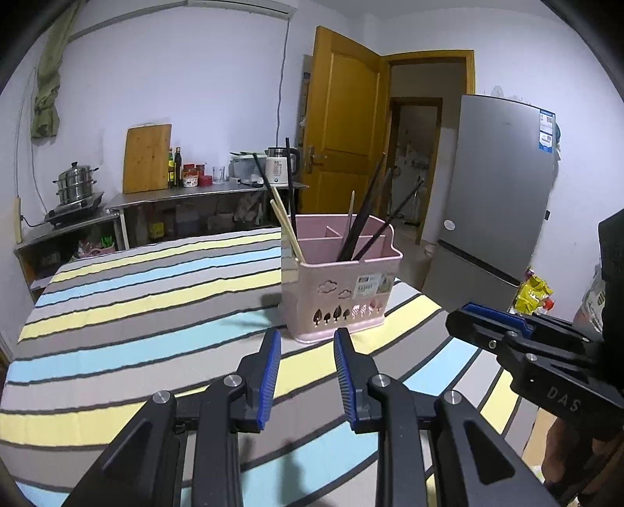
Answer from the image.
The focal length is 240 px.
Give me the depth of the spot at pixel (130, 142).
103.0 centimeters.

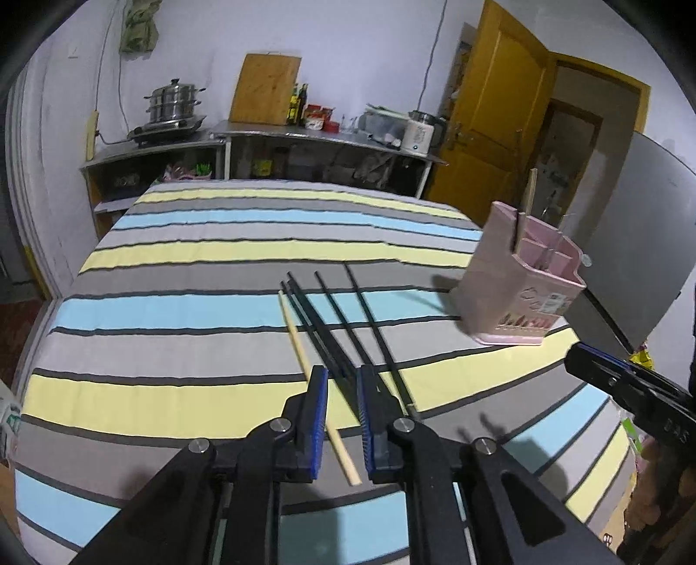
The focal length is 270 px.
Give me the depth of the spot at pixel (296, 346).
23.2 centimeters.

